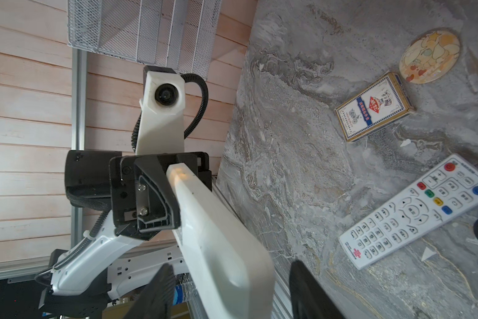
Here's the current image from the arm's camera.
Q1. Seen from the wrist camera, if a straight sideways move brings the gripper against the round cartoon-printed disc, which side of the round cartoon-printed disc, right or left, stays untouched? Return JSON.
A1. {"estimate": "right"}

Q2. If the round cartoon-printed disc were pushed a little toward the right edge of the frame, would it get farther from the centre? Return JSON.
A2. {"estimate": "yes"}

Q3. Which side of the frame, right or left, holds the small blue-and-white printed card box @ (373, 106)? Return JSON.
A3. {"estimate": "right"}

